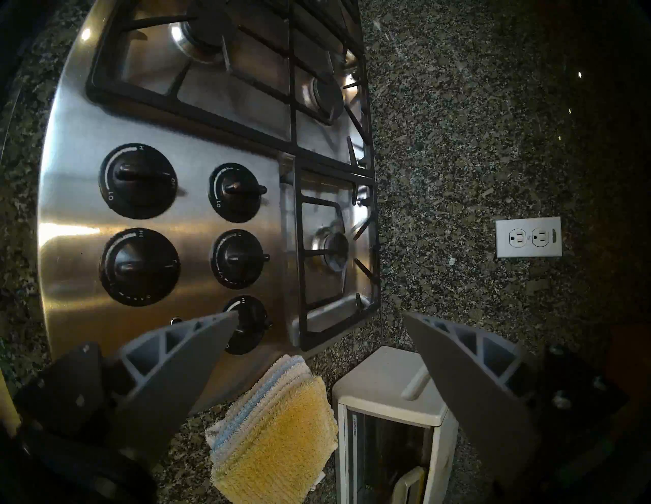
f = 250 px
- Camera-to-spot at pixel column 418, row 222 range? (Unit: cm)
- 52.2 centimetres
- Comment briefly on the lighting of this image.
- Dim and uneven, with dark edges
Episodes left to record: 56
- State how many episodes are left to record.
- 56 episodes
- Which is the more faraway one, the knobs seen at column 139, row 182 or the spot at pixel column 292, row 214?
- The spot at pixel column 292, row 214
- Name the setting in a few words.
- A kitchen with speckled stone surfaces
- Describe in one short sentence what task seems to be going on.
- A two-fingered gripper seems to be reaching toward items on a kitchen counter, though the exact task is unclear.
